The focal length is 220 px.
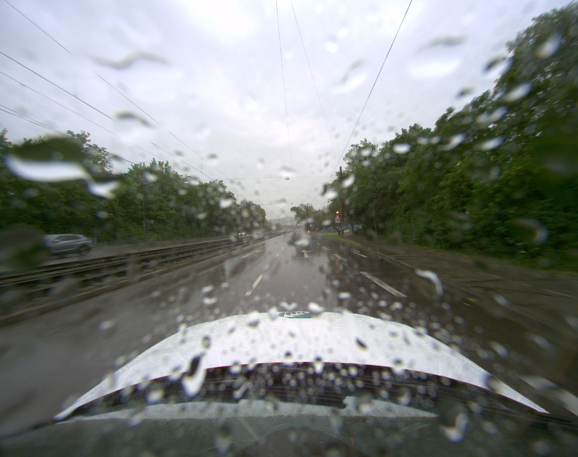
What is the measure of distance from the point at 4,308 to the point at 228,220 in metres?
73.8

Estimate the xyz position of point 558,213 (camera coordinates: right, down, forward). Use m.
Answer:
(8.05, -0.45, 6.40)

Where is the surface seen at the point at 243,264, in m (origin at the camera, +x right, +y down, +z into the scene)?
(-2.07, 1.64, 10.19)

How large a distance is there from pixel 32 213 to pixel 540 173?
115 ft

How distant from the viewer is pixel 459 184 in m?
10.7

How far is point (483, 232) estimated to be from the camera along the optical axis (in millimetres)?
9249

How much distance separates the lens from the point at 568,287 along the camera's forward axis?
5.01 m

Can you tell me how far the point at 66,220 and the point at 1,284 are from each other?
24886mm

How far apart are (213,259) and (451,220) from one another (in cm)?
1371

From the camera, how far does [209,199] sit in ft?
197

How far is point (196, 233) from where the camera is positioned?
55.9m

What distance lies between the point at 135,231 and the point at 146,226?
19.2ft

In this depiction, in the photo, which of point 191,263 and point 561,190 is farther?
point 191,263

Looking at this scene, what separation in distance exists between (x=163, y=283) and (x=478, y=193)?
13.1m

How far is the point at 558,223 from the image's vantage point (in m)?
6.46

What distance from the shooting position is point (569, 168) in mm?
6166

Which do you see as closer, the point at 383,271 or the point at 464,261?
the point at 383,271

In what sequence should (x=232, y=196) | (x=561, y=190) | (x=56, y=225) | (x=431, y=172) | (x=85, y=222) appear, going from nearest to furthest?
1. (x=561, y=190)
2. (x=431, y=172)
3. (x=56, y=225)
4. (x=85, y=222)
5. (x=232, y=196)

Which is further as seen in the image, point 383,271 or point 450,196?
point 450,196

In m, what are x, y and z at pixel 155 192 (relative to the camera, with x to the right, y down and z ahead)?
(-27.08, -7.18, 45.29)

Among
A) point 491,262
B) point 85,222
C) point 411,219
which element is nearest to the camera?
point 491,262

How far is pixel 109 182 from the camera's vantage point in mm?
30387

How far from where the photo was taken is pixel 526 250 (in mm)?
7730
